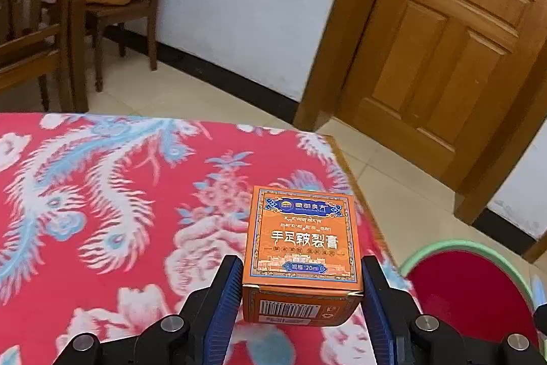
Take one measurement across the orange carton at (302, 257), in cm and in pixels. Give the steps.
True size ≈ 4.2 cm
Edges: (245, 253), (360, 262)
Size in pixels = √((360 - 245)² + (262 - 253)²) = 115 px
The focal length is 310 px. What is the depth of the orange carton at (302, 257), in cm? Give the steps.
Depth = focal length × true size / size in pixels = 310 × 4.2 / 115 = 11.3 cm
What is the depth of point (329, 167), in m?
0.38
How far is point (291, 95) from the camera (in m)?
1.45
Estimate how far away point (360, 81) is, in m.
1.51
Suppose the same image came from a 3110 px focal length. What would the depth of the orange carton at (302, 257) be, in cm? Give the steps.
Depth = focal length × true size / size in pixels = 3110 × 4.2 / 115 = 113.6 cm
